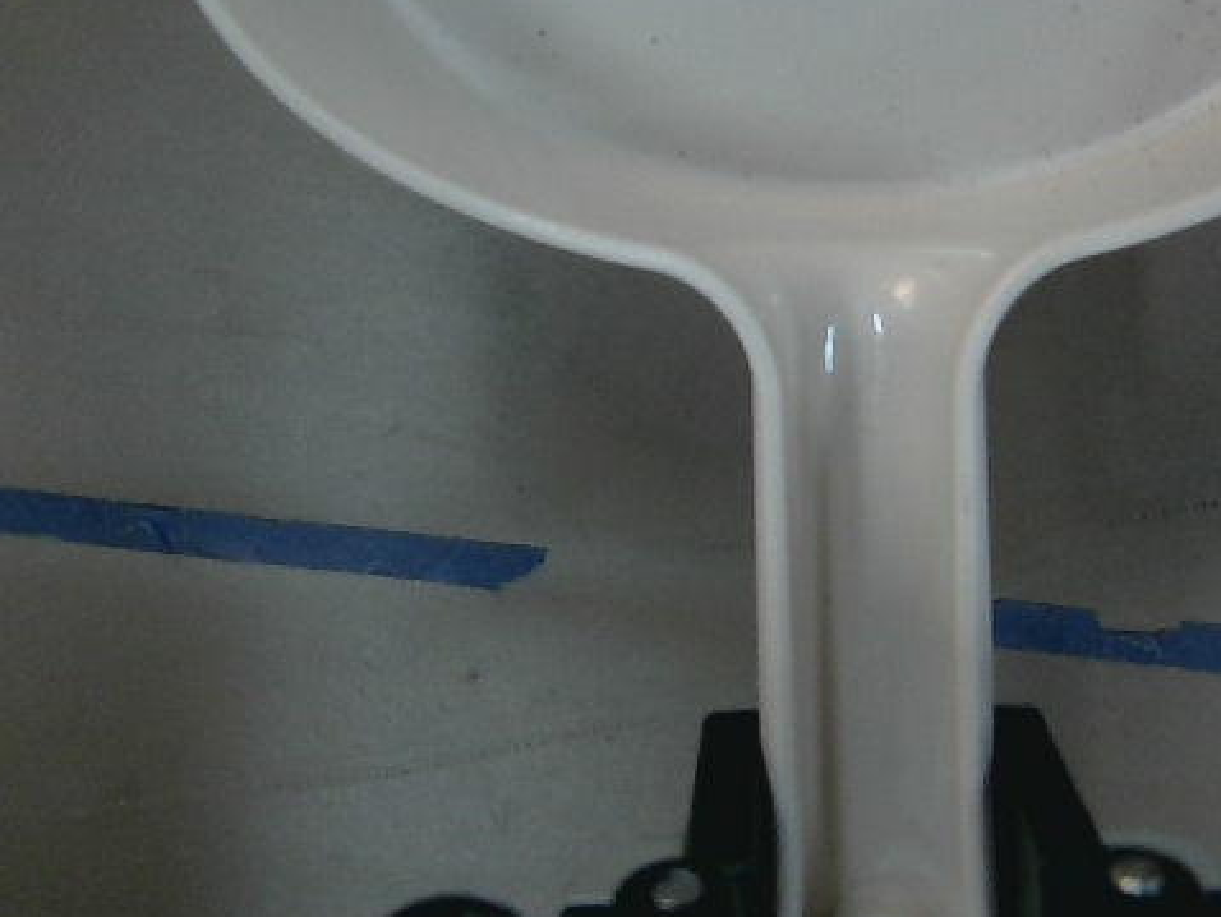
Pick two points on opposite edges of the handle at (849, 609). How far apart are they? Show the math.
Actual size ≈ 2.9 cm
Opposite edges: (759, 611), (986, 607)
Size in pixels = √((986 − 759)² + (611 − 607)²) = 227 px
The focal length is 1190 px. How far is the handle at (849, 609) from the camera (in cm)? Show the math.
Distance = focal length × actual size ÷ size in pixels = 1190 × 2.9 ÷ 227 = 15.2 cm
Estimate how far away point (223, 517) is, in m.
0.241
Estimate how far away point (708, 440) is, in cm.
23.3
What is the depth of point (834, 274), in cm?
16.3
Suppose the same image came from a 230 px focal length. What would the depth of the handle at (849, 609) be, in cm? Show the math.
Distance = focal length × actual size ÷ size in pixels = 230 × 2.9 ÷ 227 = 2.9 cm
